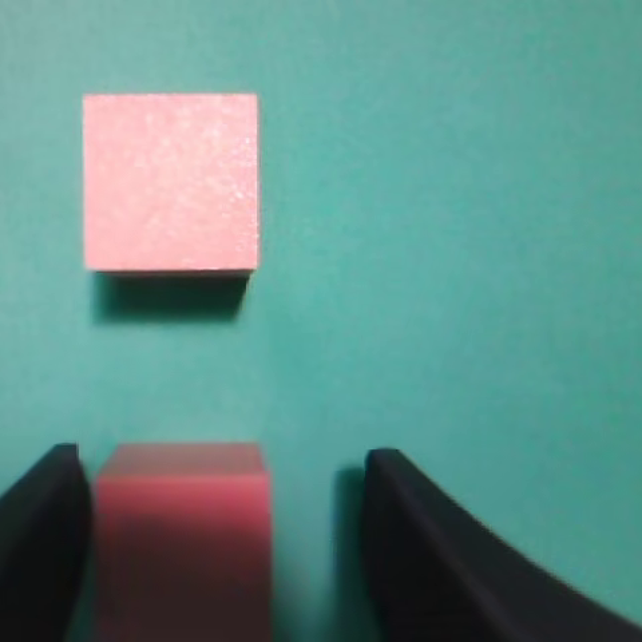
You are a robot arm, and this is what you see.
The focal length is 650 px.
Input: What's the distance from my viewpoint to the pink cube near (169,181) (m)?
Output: approx. 0.112 m
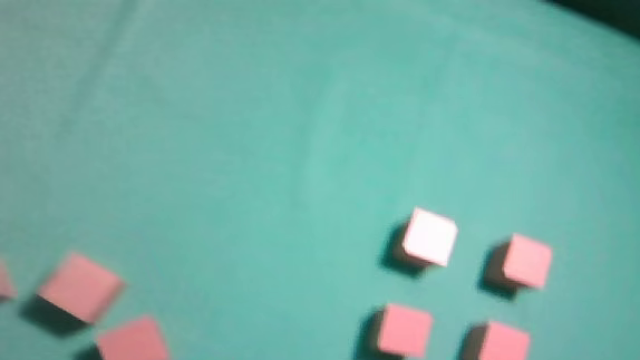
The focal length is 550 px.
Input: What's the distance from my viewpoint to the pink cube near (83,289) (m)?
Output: approx. 0.298 m
